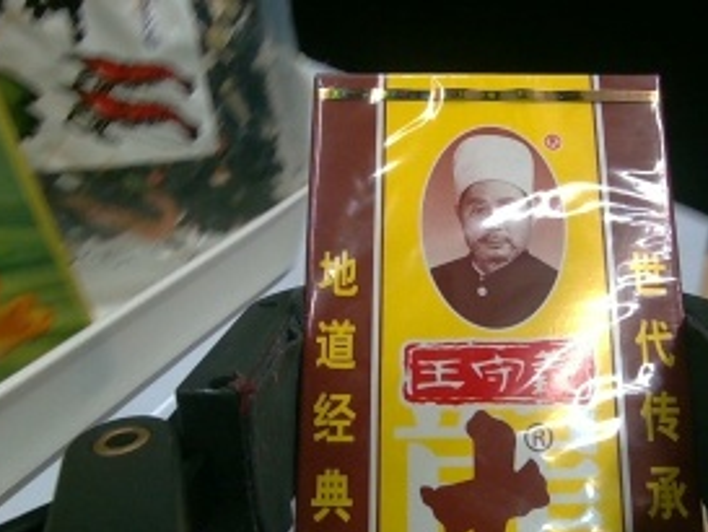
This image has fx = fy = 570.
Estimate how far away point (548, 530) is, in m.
0.072
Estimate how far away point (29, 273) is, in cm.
14.3
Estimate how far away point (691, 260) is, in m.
0.363
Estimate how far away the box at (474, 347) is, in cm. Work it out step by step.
Physical span ≈ 5.2 cm
Endpoints: (307, 347), (680, 347)
Apparent span = 680 - 307 = 373 px
Depth = focal length · physical span / apparent span = 570 · 5.2 / 373 = 7.9 cm
